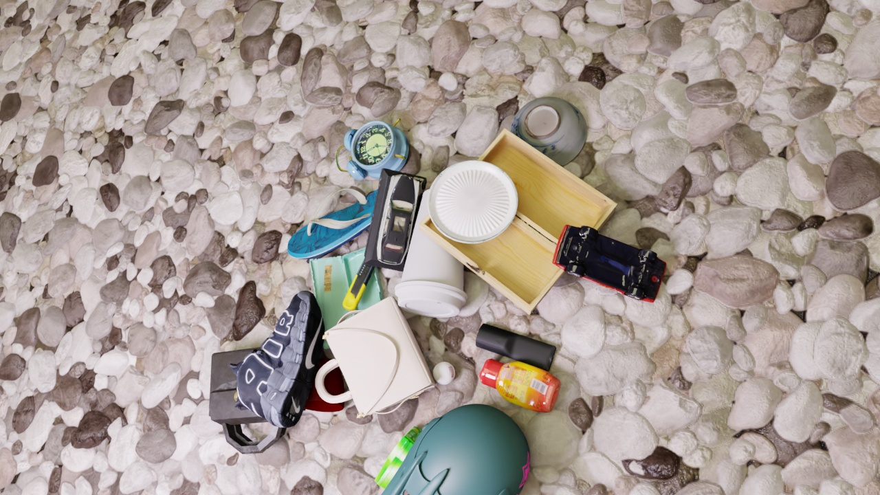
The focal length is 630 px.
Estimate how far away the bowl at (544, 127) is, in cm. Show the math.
Edges: (522, 107), (583, 148)
True span across the view ≈ 13.7 cm
Span in the image = √((583 − 522)² + (148 − 107)²) = 73 px
Distance = focal length × true span ÷ span in the image = 630 × 13.7 ÷ 73 = 118.2 cm
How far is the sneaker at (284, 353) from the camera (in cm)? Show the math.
Edges: (313, 294), (253, 412)
True span across the view ≈ 24.3 cm
Span in the image = √((313 − 253)² + (412 − 294)²) = 132 px
Distance = focal length × true span ÷ span in the image = 630 × 24.3 ÷ 132 = 116.0 cm
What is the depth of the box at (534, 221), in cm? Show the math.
Edges: (562, 166), (475, 274)
True span across the view ≈ 24.3 cm
Span in the image = √((562 − 475)² + (274 − 166)²) = 139 px
Distance = focal length × true span ÷ span in the image = 630 × 24.3 ÷ 139 = 110.1 cm
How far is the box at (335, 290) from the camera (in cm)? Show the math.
Edges: (311, 259), (332, 327)
True span across the view ≈ 14.0 cm
Span in the image = √((332 − 311)² + (327 − 259)²) = 71 px
Distance = focal length × true span ÷ span in the image = 630 × 14.0 ÷ 71 = 124.2 cm
